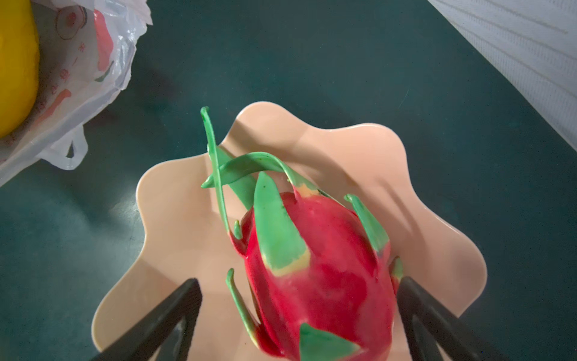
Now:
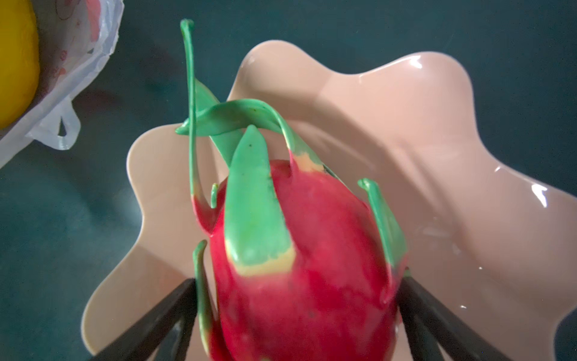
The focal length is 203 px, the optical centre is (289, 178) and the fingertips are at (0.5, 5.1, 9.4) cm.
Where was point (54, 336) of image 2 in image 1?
[42, 341]
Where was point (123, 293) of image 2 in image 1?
[125, 298]
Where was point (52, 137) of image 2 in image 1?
[60, 158]
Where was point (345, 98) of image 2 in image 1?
[320, 143]
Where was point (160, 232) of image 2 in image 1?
[158, 245]
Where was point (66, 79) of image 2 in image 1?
[79, 107]
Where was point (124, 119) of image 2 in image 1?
[123, 137]
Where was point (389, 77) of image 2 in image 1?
[351, 135]
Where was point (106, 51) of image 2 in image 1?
[118, 86]
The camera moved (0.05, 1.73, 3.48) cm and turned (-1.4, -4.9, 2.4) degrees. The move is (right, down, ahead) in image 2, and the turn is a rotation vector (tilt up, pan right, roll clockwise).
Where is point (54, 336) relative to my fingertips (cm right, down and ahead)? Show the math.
In image 1: (42, 341)
Lens distortion: small
Without the rotation = (42, 341) rotated by (1.4, 4.9, -2.4) degrees = (91, 328)
Parallax in x = 91 - 54 = 37 px
Pixels from centre = 91 - 289 = -198 px
Depth = (focal length × move right - pixels from centre × move ahead) / parallax = (203 × 0.05 - (-198) × 3.48) / 37 = (10.15 - (-689.04)) / 37 = 699.19 / 37 = 18.9 cm
Right of the camera ≈ -22.0 cm
Down from the camera ≈ 13.8 cm
Offset = (right, down, depth) - fingertips = (-22.0, 13.8, 18.9) - (0.5, 5.1, 9.4) = (-22.5, 8.7, 9.5) cm
Between the fingers? no
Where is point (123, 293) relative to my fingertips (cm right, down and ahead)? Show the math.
In image 1: (125, 298)
Lens distortion: small
Without the rotation = (125, 298) rotated by (1.4, 4.9, -2.4) degrees = (158, 290)
Parallax in x = 158 - 123 = 35 px
Pixels from centre = 158 - 289 = -131 px
Depth = (focal length × move right - pixels from centre × move ahead) / parallax = (203 × 0.05 - (-131) × 3.48) / 35 = (10.15 - (-455.88)) / 35 = 466.03 / 35 = 13.3 cm
Right of the camera ≈ -11.0 cm
Down from the camera ≈ 7.0 cm
Offset = (right, down, depth) - fingertips = (-11.0, 7.0, 13.3) - (0.5, 5.1, 9.4) = (-11.5, 1.9, 3.9) cm
Between the fingers? no
